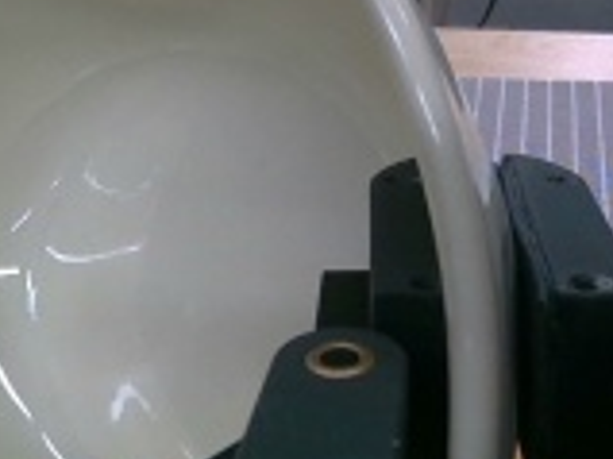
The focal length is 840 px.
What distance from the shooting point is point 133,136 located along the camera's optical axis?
6.80 inches

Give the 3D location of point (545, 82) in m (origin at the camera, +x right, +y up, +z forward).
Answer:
(0.132, 0.081, 0.447)

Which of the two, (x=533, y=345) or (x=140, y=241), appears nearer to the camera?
(x=533, y=345)

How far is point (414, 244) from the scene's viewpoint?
0.083 meters

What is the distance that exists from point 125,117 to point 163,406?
0.189 feet

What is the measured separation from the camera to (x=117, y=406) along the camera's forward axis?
0.562 feet

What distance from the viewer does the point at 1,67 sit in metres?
0.175

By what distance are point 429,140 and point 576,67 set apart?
415mm

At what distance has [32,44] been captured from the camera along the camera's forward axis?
17.3cm

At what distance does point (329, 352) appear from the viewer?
0.073 meters

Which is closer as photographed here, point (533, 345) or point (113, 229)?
point (533, 345)

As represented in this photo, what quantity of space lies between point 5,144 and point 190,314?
0.054 meters

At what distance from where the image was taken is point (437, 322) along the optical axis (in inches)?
2.97

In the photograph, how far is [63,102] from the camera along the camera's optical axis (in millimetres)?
177

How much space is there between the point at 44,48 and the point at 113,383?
0.068 meters

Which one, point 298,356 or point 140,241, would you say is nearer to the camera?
point 298,356

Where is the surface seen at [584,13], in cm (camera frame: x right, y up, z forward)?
(63.9, 49.6, 184.3)

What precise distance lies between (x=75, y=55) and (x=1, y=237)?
0.132 ft

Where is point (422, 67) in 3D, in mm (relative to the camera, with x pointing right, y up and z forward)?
(11, 15, 78)

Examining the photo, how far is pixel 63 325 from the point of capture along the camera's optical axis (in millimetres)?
176
